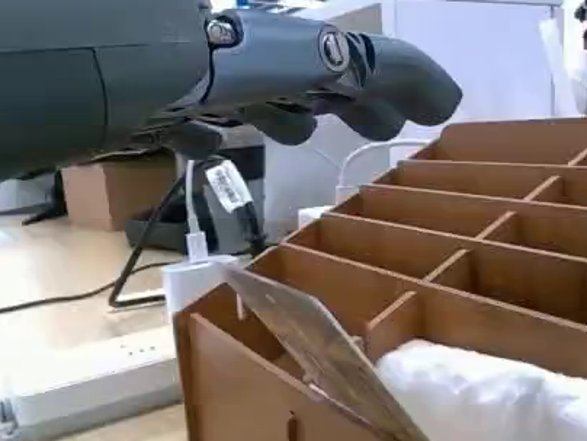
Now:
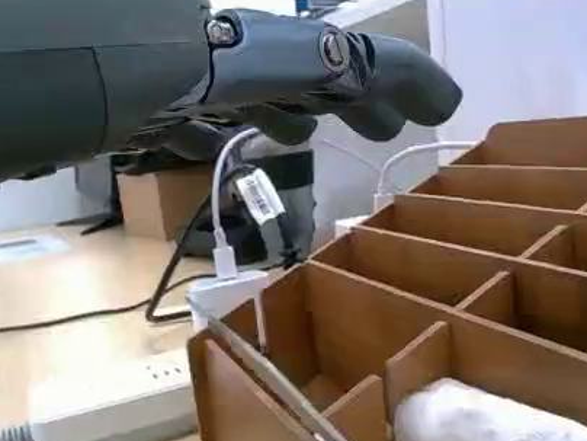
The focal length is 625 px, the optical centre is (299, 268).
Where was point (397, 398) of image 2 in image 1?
[376, 355]
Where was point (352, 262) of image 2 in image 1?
[323, 245]
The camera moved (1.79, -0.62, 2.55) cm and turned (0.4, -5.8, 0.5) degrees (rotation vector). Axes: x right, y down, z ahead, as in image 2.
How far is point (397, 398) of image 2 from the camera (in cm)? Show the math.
Same point in image 1: (376, 355)
Lens distortion: small
Corrected for the turn = (376, 355) rotated by (-0.4, 5.8, -0.5) degrees = (442, 360)
Parallax in x = 442 − 397 = 45 px
Pixels from centre = 442 − 299 = 143 px
Depth = (focal length × move right − pixels from centre × move ahead) ÷ parallax = (625 × 1.79 − 143 × 2.55) ÷ 45 = (1118.75 − 364.65) ÷ 45 = 754.1 ÷ 45 = 16.8 cm
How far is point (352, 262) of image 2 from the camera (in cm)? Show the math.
Same point in image 1: (323, 245)
Lens distortion: small
Corrected for the turn = (323, 245) rotated by (-0.4, 5.8, -0.5) degrees = (387, 249)
Parallax in x = 387 − 352 = 35 px
Pixels from centre = 387 − 299 = 88 px
Depth = (focal length × move right − pixels from centre × move ahead) ÷ parallax = (625 × 1.79 − 88 × 2.55) ÷ 35 = (1118.75 − 224.4) ÷ 35 = 894.35 ÷ 35 = 25.6 cm
